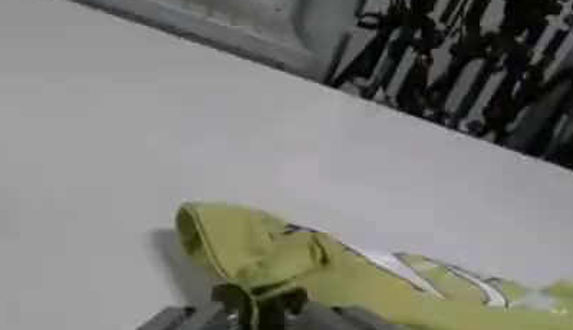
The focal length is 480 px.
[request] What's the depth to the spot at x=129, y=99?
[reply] Somewhere near 0.375 m.
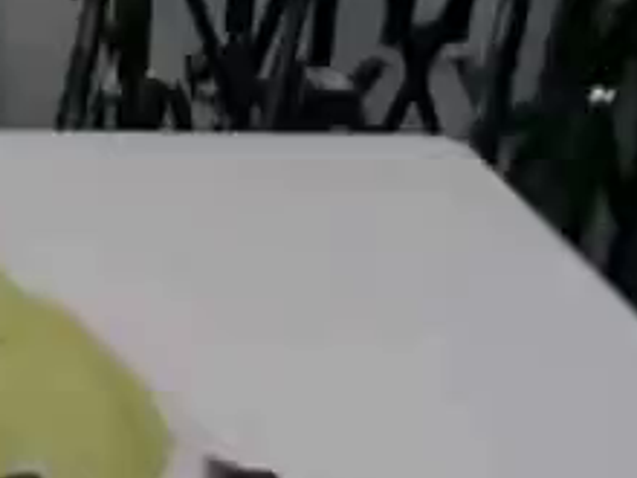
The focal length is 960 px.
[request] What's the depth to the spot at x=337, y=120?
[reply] Somewhere near 1.407 m.
